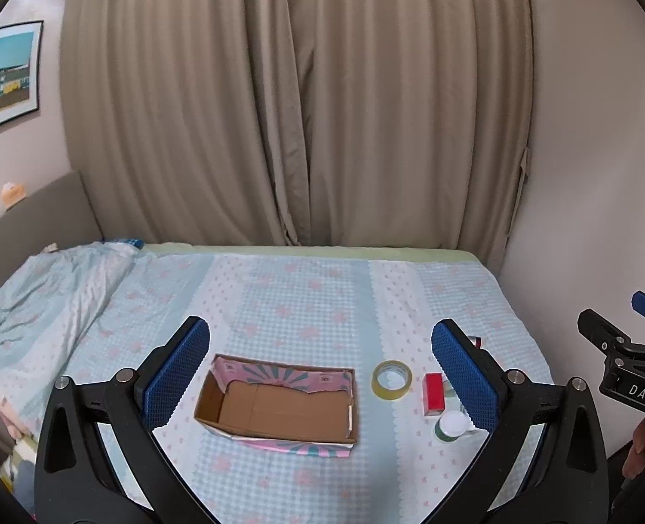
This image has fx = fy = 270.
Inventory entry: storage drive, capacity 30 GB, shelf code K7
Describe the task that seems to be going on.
Grippers seem to be about to pick up small items on a bed, perhaps to put them in a box.
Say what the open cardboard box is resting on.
The open cardboard box is resting on the bed.
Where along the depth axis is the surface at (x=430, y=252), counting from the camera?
102.6 centimetres or so.
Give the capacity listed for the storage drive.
30 GB
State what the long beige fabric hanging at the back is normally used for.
Covering a window
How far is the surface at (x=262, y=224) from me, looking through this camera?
Looks like 105.6 centimetres.
